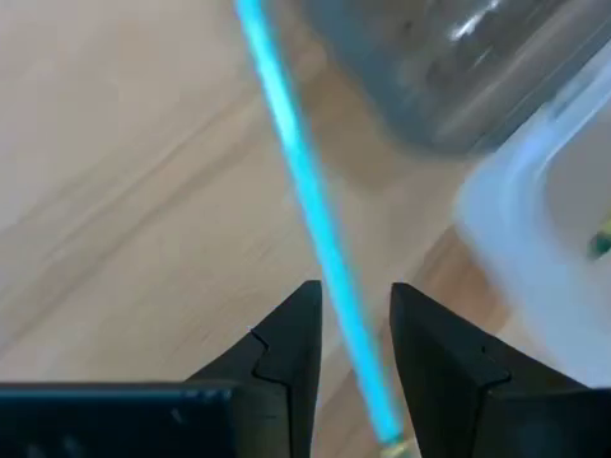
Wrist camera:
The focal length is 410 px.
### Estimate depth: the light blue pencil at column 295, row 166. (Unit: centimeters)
13.0 centimeters

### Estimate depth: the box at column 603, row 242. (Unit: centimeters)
16.9 centimeters

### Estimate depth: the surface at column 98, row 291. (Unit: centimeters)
11.1 centimeters

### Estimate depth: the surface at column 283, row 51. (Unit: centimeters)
13.0 centimeters

